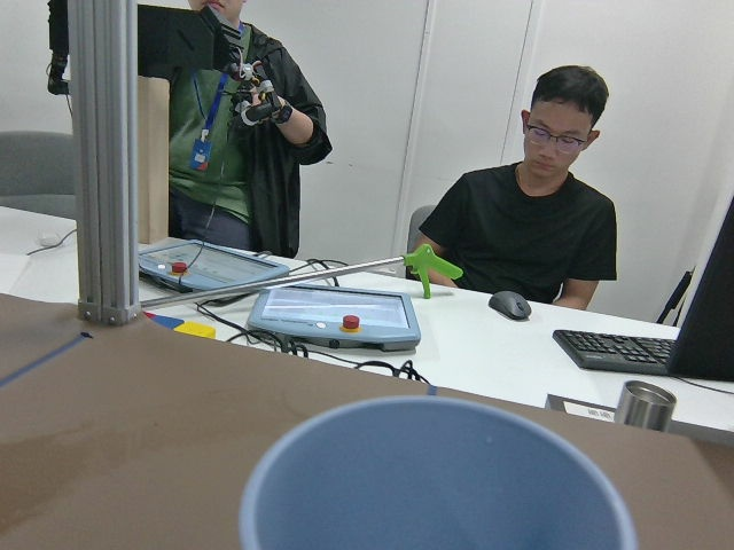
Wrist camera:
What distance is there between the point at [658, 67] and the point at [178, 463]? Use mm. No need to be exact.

roughly 2447 mm

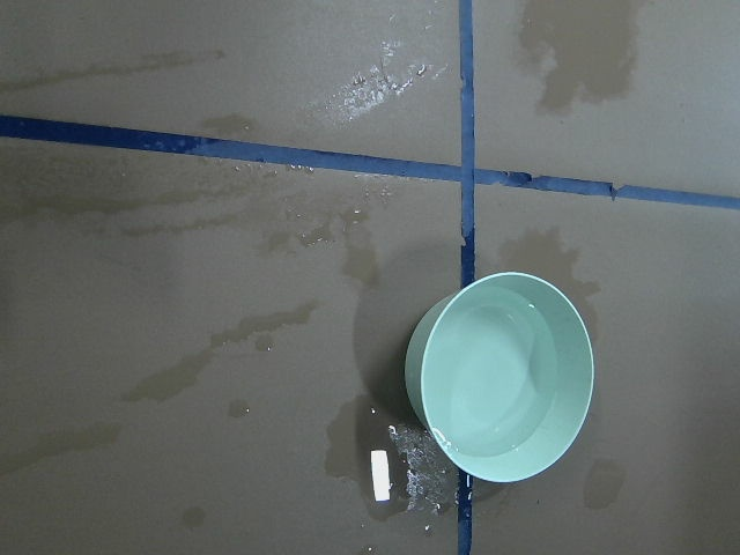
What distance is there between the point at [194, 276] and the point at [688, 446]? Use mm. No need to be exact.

roughly 393 mm

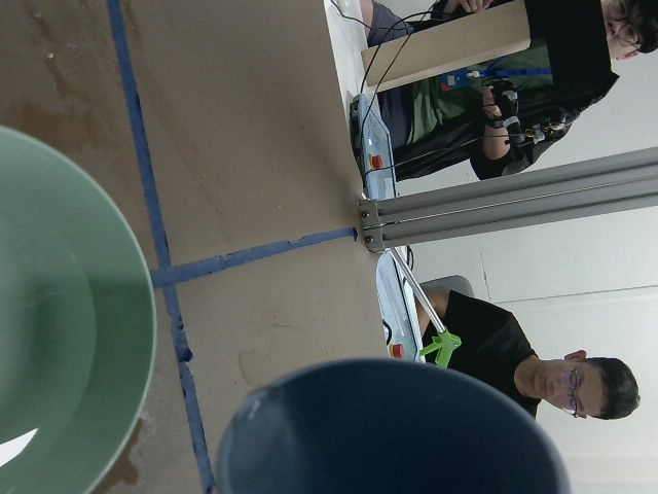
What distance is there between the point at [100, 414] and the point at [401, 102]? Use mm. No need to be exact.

roughly 1422 mm

